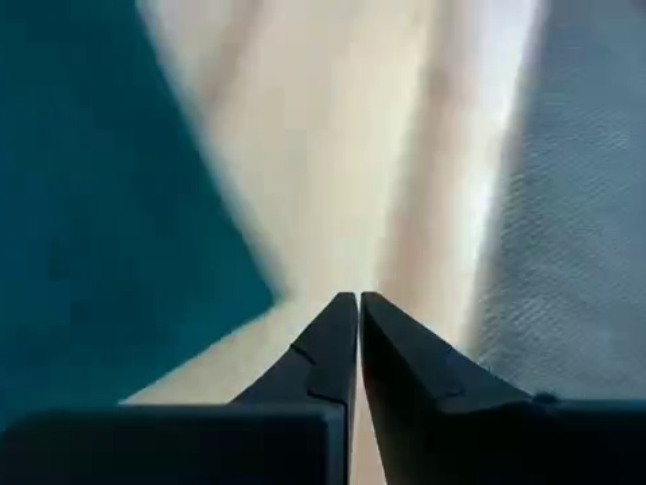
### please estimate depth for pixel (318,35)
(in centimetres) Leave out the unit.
23.4

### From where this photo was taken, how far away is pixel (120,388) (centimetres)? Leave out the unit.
16.1

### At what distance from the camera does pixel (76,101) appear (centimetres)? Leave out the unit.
18.1

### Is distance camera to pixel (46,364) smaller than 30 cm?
yep

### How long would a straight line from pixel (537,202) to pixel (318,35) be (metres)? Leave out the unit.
0.159

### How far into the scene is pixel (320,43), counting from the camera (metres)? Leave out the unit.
0.233

